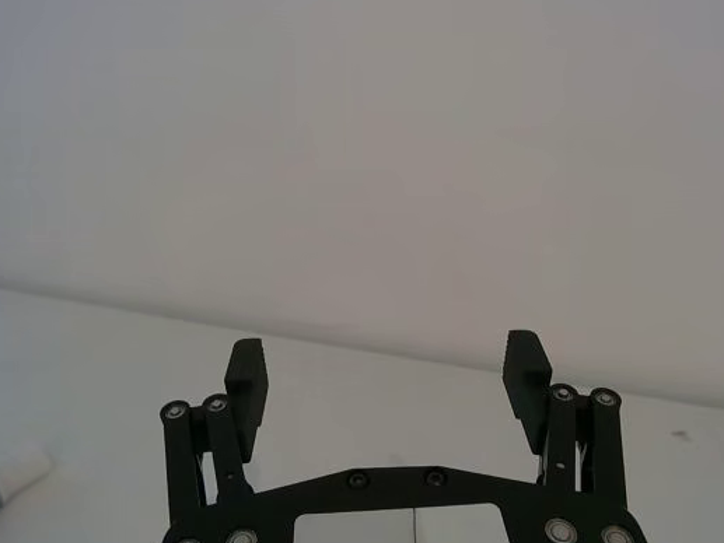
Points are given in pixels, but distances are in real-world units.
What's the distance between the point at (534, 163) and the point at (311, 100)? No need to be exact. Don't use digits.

seventeen centimetres

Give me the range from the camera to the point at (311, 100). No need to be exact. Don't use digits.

forty-one centimetres

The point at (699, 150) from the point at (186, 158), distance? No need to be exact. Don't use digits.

thirty-eight centimetres

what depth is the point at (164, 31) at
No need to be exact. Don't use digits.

forty-one centimetres

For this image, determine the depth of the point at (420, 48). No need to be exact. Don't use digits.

thirty-eight centimetres

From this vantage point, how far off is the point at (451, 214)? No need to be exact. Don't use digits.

forty-three centimetres

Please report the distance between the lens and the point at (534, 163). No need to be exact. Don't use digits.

forty centimetres

